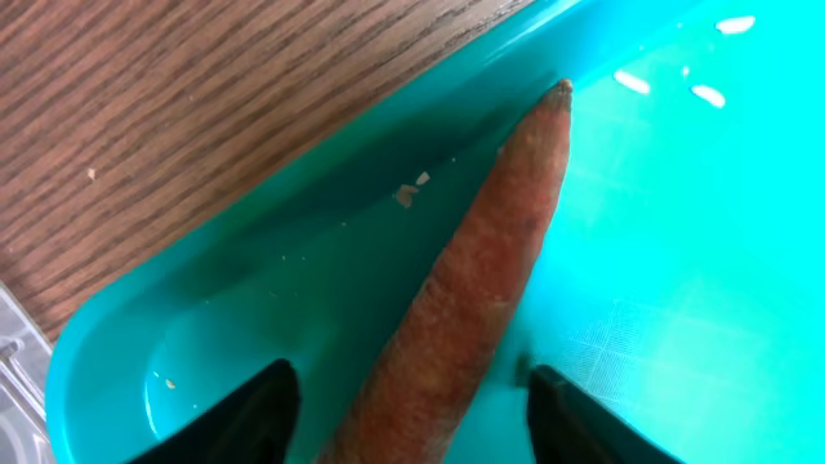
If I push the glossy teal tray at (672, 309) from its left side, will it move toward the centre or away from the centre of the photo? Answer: away from the centre
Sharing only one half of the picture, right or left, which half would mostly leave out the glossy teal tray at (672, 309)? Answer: left
